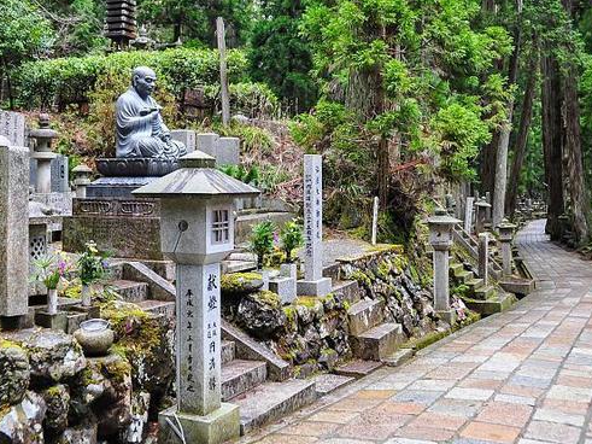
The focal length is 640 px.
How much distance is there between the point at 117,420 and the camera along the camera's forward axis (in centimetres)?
461

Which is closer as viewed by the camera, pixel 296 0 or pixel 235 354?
pixel 235 354

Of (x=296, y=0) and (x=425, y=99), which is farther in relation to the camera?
(x=296, y=0)

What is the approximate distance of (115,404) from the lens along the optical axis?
15.0 feet

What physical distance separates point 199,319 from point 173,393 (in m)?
1.02

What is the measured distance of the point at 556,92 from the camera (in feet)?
88.4

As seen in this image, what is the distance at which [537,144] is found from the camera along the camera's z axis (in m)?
47.2

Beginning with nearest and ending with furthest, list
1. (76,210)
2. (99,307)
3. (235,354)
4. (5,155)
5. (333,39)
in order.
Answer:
(5,155) < (99,307) < (235,354) < (76,210) < (333,39)

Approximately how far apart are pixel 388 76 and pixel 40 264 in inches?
313

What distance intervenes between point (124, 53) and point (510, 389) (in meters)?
15.2

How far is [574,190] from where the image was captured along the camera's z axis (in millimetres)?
25539

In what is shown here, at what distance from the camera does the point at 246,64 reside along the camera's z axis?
2040 cm

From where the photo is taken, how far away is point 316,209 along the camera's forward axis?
8.18m

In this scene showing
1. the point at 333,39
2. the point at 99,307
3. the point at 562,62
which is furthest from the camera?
the point at 562,62

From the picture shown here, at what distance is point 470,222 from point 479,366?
37.3ft

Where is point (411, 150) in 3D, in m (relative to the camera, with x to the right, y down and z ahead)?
(2.19, -1.36, 12.10)

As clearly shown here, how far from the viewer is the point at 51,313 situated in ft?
16.1

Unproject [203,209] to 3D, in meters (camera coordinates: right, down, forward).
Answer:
(-0.69, -0.09, 4.72)

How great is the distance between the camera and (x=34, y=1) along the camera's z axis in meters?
19.2

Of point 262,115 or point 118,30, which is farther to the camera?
point 118,30

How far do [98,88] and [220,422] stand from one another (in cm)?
1414

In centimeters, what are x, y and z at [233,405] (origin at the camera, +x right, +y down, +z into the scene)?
(-50, 145, 504)

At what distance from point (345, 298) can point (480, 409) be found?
3.01 meters
